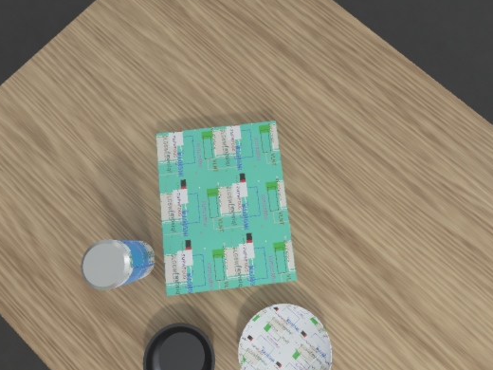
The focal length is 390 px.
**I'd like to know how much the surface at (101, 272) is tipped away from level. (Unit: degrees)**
0

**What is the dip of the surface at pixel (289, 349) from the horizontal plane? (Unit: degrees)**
0

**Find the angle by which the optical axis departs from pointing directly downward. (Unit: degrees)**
8

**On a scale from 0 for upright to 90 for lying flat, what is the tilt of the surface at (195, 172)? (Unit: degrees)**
90

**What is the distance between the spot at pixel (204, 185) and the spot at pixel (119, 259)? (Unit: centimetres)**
16

